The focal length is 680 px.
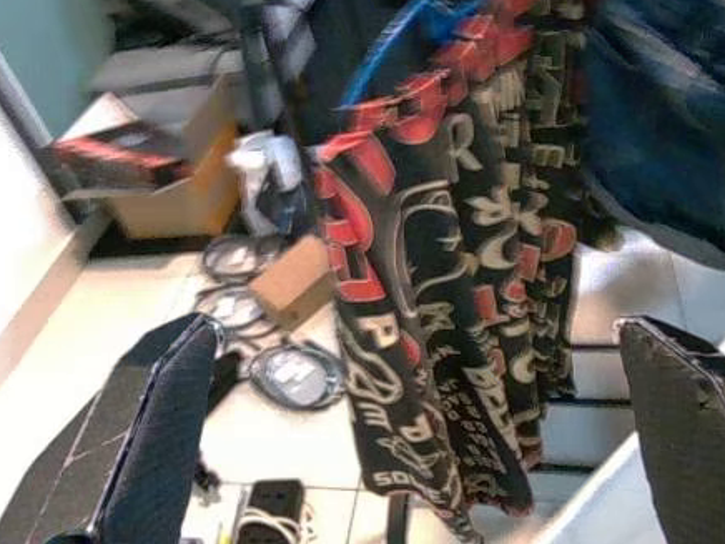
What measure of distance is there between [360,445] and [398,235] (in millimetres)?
240

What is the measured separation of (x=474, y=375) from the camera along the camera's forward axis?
26.36 inches

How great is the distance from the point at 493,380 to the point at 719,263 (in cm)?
23.5

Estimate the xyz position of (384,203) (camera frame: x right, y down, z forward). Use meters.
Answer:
(0.016, -0.049, 0.482)

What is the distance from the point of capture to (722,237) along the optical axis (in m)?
0.573

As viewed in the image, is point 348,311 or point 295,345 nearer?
point 348,311

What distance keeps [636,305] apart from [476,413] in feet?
1.914

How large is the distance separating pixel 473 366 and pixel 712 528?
58.6 cm

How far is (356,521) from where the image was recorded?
1.048 meters

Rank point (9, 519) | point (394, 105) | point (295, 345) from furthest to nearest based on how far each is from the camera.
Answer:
point (295, 345) > point (394, 105) > point (9, 519)

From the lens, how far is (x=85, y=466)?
0.076m

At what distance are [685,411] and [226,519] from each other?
1.065 meters

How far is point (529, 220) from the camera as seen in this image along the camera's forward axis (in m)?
0.699

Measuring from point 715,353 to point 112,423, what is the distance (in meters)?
0.081

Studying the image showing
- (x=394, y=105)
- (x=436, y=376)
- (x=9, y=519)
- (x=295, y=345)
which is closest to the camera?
(x=9, y=519)

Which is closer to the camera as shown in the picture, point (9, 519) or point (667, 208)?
point (9, 519)

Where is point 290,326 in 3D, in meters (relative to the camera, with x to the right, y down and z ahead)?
(-0.142, 0.106, 1.338)

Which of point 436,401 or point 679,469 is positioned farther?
point 436,401

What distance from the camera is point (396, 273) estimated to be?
1.672 feet

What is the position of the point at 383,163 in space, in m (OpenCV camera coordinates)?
(0.014, -0.075, 0.469)

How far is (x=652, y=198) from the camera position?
1.987 feet

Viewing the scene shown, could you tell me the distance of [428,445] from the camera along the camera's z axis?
2.068 ft

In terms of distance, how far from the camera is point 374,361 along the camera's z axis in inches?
21.55
